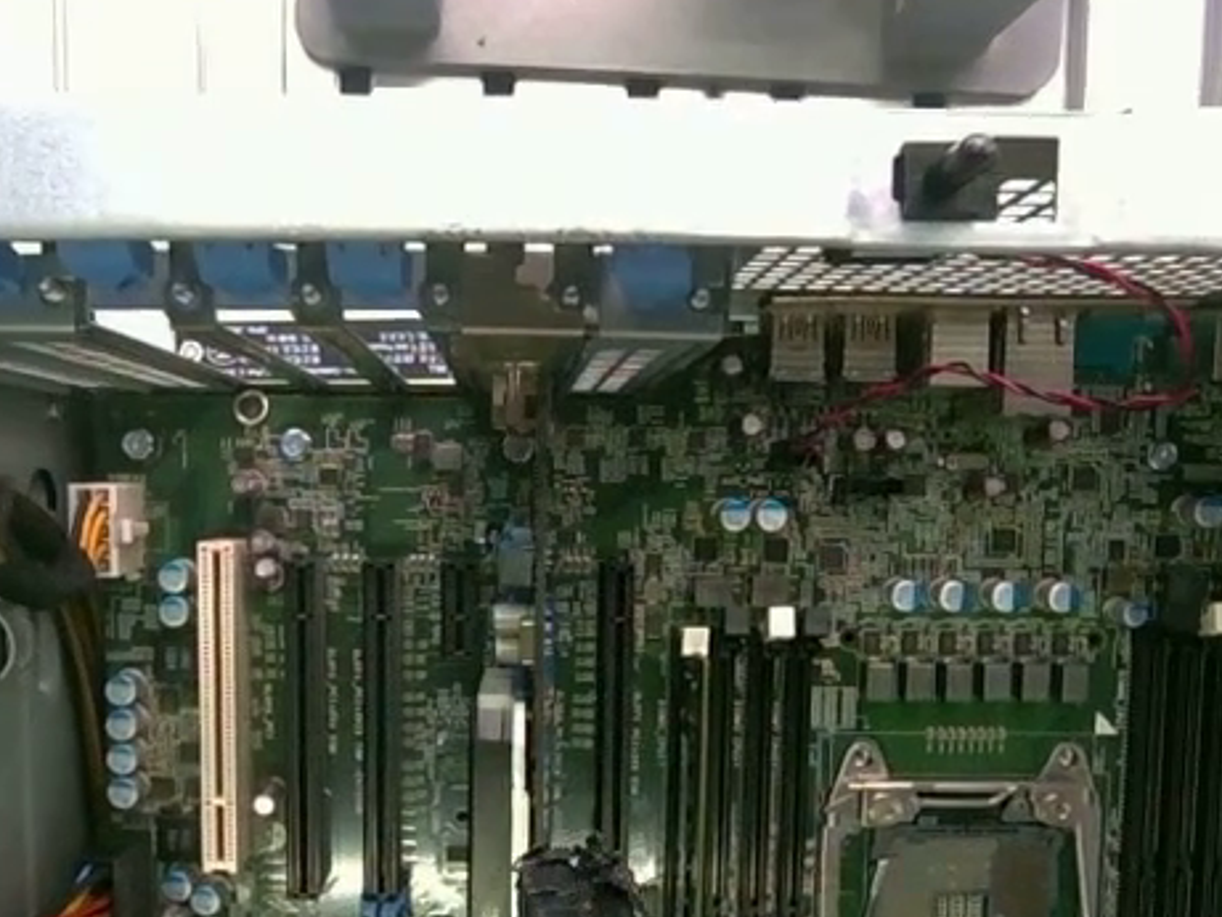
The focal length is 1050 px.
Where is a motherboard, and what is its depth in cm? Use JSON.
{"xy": [714, 640], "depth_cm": 26.7}
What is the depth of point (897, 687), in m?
0.28
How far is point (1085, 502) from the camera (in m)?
0.28
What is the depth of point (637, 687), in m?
0.28
